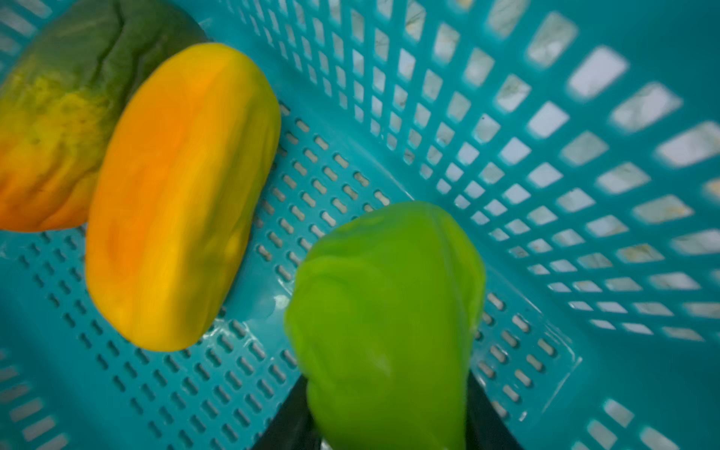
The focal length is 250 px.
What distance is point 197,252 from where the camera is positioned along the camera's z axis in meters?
0.101

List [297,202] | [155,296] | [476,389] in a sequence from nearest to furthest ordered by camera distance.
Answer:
[476,389] → [155,296] → [297,202]

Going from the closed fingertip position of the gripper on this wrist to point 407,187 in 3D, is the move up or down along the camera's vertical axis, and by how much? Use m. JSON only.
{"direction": "up", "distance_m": 0.065}

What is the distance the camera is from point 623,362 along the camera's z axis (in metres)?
0.103

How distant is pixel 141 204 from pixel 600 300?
177 millimetres

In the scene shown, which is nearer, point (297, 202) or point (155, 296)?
point (155, 296)

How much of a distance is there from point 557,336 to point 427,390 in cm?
10.0

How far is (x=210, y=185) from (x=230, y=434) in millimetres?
118

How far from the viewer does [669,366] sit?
0.087m

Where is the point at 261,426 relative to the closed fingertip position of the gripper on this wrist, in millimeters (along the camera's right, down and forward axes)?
(-58, 47, 30)

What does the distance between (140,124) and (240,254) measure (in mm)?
63

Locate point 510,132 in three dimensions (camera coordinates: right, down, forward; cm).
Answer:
(3.7, -2.3, 7.1)

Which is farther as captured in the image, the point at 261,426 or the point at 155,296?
the point at 261,426

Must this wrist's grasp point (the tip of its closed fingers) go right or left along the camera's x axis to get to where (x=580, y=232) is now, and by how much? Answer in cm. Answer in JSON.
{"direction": "right", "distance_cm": 6.4}

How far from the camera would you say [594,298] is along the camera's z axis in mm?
96

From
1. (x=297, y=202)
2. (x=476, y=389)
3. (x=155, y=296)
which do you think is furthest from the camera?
(x=297, y=202)

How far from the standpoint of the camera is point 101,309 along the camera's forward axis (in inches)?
3.91

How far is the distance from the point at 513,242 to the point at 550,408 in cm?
7.6

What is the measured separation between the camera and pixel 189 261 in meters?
0.098

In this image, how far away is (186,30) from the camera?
127 millimetres

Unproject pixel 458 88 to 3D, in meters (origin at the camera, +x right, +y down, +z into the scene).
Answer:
(0.023, -0.035, 0.072)

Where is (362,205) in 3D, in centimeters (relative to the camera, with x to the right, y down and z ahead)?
(-0.9, -0.6, 13.4)

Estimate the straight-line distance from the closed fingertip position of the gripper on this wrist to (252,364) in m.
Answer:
0.076

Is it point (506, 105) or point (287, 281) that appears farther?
point (287, 281)

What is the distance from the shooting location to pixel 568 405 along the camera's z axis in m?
0.113

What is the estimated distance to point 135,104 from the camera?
9.9 cm
